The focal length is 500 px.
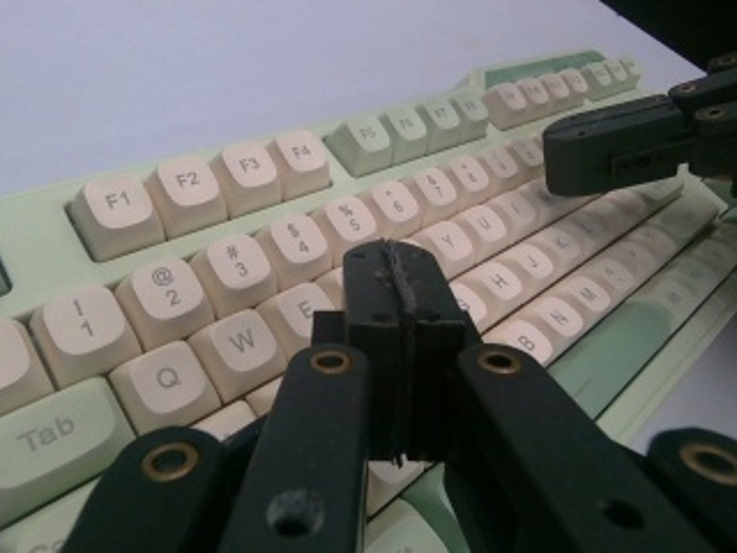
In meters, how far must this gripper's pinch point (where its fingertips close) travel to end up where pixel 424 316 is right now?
0.033

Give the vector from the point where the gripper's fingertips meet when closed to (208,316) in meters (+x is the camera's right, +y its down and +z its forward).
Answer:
(-0.039, 0.008, 0.004)

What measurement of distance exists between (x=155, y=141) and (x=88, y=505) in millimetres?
168

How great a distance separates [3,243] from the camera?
0.110 meters

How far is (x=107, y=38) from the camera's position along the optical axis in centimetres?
21.8

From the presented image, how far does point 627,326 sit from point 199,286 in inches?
5.32

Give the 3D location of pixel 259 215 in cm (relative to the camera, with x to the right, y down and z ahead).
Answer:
(-3.1, -1.7, 14.1)

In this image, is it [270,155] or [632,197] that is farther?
[632,197]

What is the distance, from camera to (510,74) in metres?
0.250

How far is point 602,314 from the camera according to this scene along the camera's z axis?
0.167m

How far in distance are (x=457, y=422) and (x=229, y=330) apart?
2.39 inches

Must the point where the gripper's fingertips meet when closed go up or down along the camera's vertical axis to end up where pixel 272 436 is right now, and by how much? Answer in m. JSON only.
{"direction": "down", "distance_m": 0.017}

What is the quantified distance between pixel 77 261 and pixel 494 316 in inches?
4.46

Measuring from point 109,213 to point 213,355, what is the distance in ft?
0.141

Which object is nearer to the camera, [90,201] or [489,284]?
[90,201]

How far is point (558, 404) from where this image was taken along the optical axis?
6.5cm

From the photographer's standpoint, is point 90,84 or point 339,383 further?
point 90,84

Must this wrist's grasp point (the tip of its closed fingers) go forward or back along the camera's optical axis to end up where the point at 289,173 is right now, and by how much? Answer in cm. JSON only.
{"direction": "forward", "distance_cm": 3.5}

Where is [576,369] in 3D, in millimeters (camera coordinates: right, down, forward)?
(59, 27, 148)

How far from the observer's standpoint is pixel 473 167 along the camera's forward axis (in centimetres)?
18.2

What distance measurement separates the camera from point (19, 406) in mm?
91

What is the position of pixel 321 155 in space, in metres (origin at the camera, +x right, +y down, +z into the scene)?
(-0.015, -0.038, 0.155)

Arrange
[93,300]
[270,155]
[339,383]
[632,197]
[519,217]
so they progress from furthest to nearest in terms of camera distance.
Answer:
1. [632,197]
2. [519,217]
3. [270,155]
4. [93,300]
5. [339,383]

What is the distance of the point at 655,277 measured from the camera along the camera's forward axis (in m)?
0.196

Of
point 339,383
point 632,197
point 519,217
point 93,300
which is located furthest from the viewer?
point 632,197

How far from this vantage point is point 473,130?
0.202 meters
